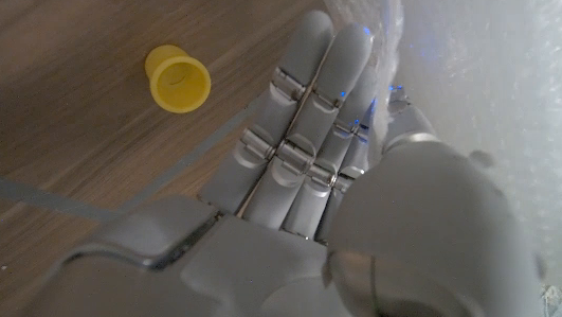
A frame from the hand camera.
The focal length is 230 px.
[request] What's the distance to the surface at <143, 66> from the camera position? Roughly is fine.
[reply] Around 0.25 m
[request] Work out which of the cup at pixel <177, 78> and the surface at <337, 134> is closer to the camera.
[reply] The surface at <337, 134>
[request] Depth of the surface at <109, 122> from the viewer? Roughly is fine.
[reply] Around 0.27 m
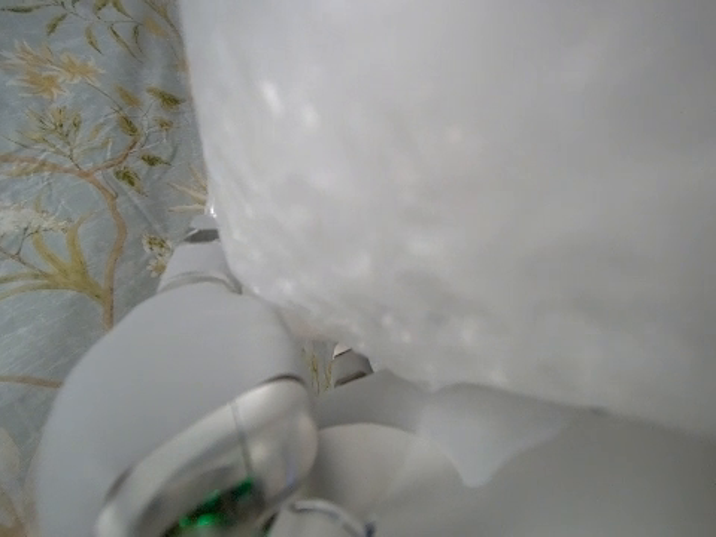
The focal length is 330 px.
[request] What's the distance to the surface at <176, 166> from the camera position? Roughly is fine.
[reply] Around 0.50 m
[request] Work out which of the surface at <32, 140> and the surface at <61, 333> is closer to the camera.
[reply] The surface at <61, 333>
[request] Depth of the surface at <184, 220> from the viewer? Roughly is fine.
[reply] Around 0.47 m
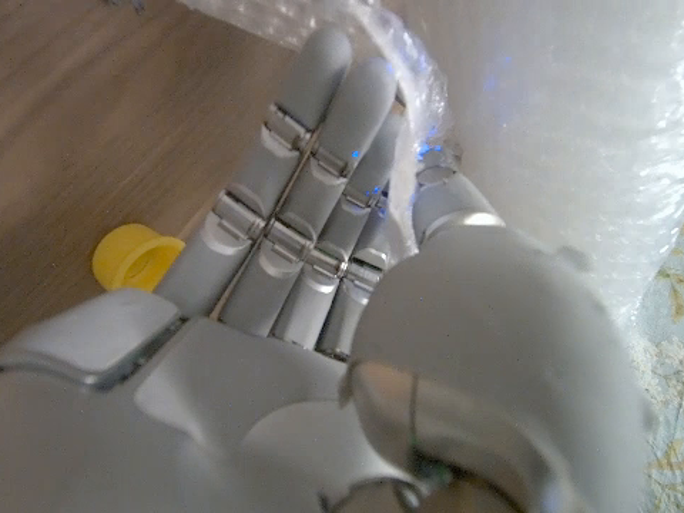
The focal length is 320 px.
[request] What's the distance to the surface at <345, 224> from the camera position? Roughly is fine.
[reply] Around 0.11 m
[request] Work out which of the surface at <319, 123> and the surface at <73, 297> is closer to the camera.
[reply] The surface at <319, 123>
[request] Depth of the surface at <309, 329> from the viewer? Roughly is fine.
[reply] Around 0.11 m
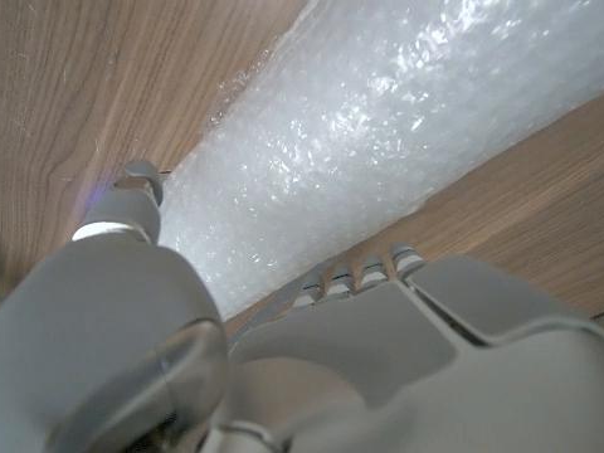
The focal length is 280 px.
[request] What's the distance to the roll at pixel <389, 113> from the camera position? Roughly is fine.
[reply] Around 0.13 m
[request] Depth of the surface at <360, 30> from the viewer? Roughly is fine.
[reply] Around 0.13 m
